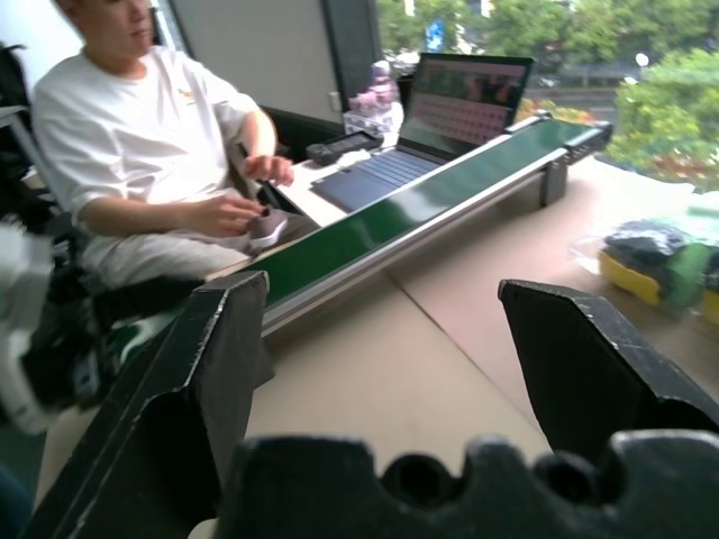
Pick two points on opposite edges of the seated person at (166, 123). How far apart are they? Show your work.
Physical size ≈ 40.7 cm
Edges: (55, 171), (239, 93)
Size in the image = √((239 − 55)² + (171 − 93)²) = 200 px
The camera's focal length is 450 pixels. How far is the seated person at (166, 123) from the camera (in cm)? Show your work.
Depth = focal length × physical size / size in the image = 450 × 40.7 / 200 = 91.6 cm
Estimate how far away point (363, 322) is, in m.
0.449
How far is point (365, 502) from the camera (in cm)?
4.8
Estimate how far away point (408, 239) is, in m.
0.466
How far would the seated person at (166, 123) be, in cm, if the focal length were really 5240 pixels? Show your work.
Depth = focal length × physical size / size in the image = 5240 × 40.7 / 200 = 1066.3 cm
